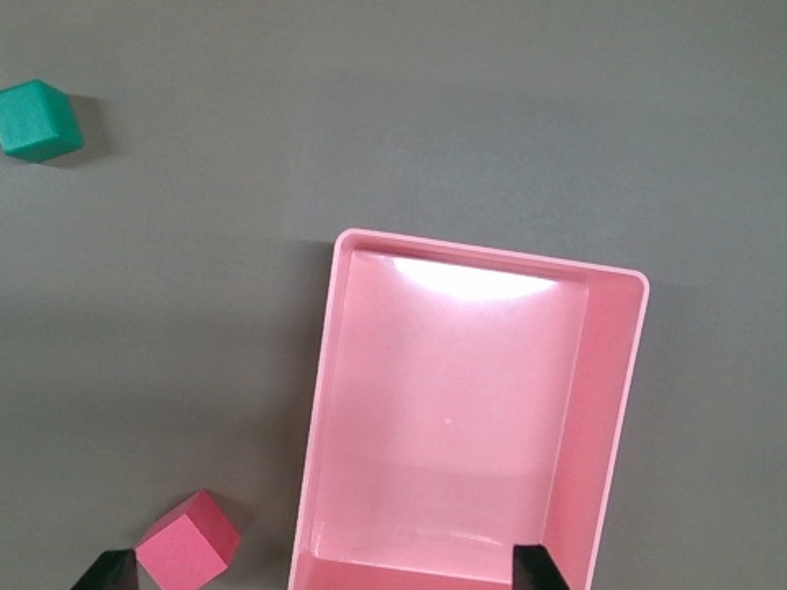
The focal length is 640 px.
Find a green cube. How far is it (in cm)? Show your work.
Pixel: (33, 120)
Endpoints: (21, 84), (46, 160)
Apparent size = √((46 − 21)² + (160 − 84)²) = 80 px
Actual size ≈ 6.4 cm
Depth = focal length × actual size / apparent size = 640 × 6.4 / 80 = 51.2 cm
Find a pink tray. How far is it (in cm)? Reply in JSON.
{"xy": [479, 364], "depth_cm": 58.2}
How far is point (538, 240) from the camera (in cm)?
57.2
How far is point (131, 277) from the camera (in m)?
0.575
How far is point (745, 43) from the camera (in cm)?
55.2
